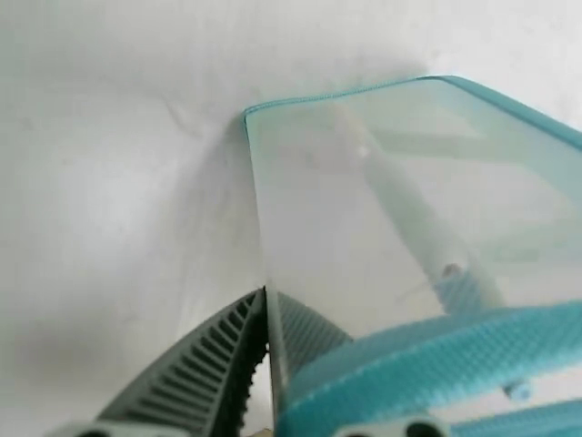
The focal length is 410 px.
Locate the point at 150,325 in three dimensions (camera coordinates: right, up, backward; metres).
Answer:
(-0.093, -0.069, -0.273)

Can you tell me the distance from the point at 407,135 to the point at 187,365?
168 mm

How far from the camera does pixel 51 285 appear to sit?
0.268m

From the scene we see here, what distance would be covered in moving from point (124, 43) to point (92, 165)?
0.074m

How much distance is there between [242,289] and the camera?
0.267 metres

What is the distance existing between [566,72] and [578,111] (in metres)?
0.024

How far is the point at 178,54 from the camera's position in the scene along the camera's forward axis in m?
0.239

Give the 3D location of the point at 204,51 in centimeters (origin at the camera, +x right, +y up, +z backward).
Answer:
(-5.0, 9.8, -23.9)

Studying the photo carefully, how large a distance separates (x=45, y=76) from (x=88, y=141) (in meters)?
0.044

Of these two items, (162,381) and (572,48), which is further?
(572,48)

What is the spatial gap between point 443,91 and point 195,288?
0.192m

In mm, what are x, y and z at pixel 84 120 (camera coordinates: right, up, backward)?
(-124, 60, -247)

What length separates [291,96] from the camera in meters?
0.245

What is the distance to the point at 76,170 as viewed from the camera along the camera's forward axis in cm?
25.3

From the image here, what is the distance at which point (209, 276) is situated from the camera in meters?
0.266

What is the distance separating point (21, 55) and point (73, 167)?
0.230 ft

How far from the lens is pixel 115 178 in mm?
254

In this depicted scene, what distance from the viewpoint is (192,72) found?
0.241 metres

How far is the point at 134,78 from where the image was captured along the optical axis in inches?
9.53

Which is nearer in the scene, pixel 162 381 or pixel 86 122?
pixel 162 381
